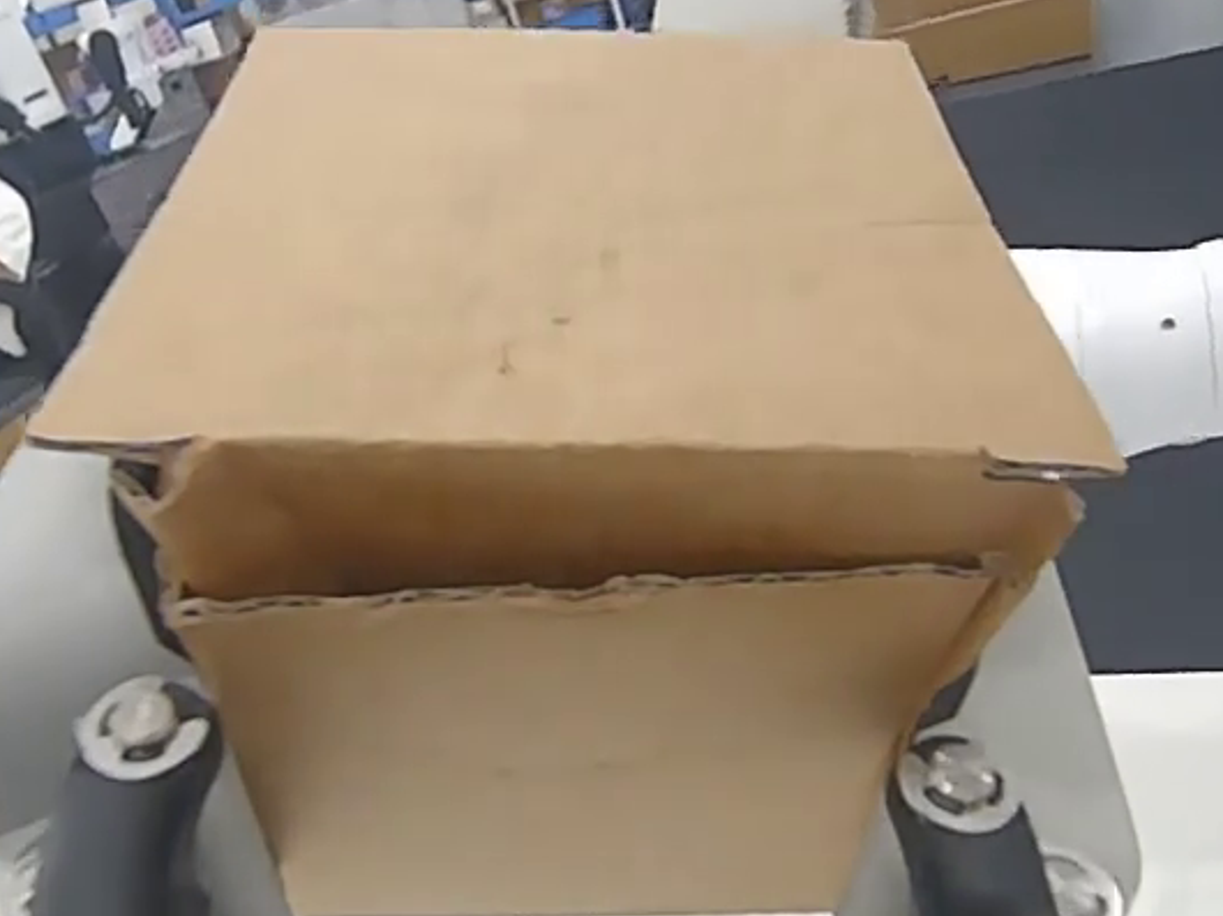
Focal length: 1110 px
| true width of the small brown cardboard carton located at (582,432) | 8 cm |
